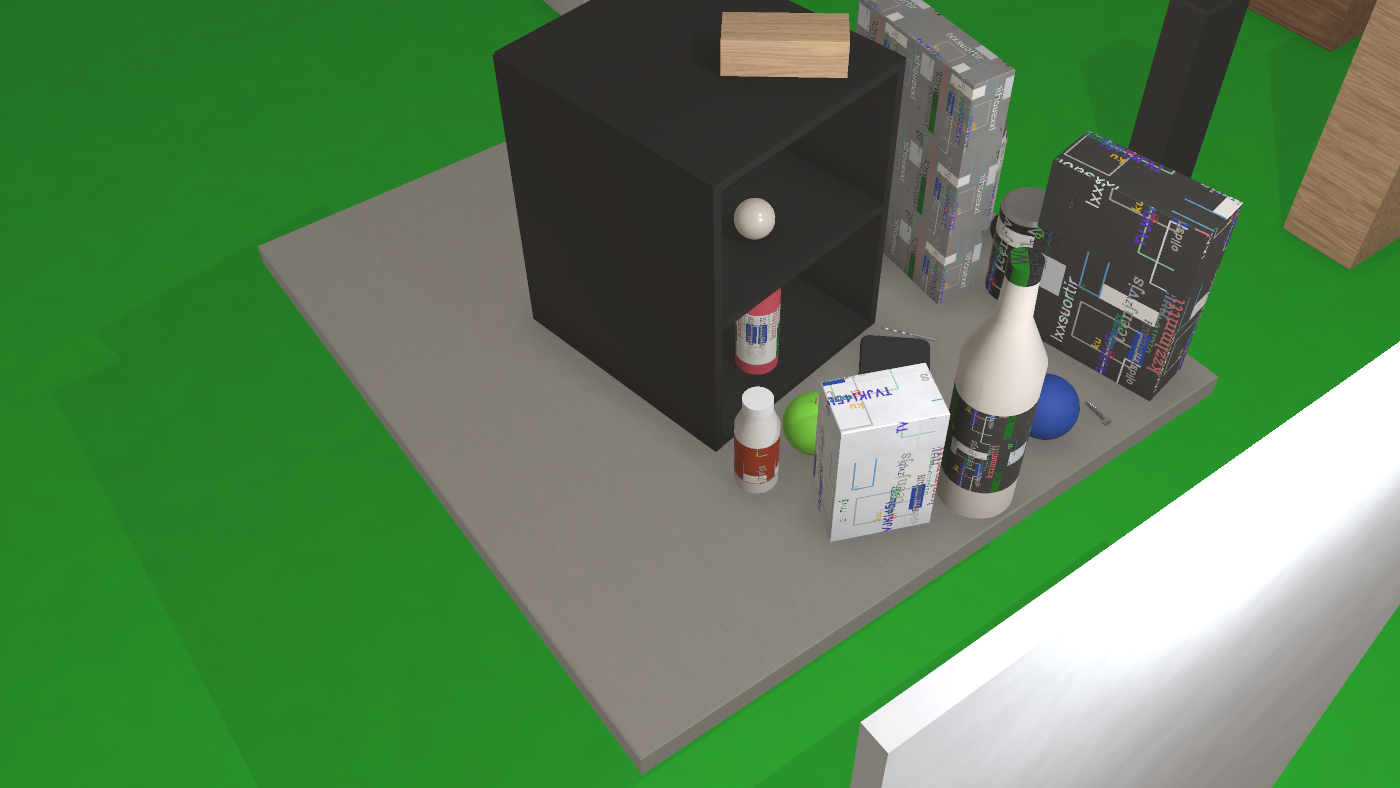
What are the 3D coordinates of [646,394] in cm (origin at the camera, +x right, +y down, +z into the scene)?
(-5.6, 0.1, 135.3)

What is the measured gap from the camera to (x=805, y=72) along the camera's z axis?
1.16 metres

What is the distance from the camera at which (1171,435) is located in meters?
2.22

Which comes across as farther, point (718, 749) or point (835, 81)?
point (718, 749)

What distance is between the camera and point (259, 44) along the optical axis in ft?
10.07

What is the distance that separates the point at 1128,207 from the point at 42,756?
1.64m

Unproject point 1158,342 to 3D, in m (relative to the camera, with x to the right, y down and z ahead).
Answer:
(0.458, -0.051, 1.296)

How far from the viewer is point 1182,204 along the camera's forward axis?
121.1cm

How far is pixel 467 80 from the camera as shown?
9.703 feet

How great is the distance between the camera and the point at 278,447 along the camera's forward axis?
223.3 cm

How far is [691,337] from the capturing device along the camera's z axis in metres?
1.22

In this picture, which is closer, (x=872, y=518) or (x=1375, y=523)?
(x=1375, y=523)

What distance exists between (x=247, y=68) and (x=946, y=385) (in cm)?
221.9

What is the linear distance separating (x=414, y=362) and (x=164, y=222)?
4.897ft

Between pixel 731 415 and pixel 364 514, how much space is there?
1.01 metres

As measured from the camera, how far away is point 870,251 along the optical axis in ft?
4.45

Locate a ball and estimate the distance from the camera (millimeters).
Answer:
(1055, 409), 1270 millimeters

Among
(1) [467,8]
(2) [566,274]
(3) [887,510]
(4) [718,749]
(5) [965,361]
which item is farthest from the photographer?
(1) [467,8]
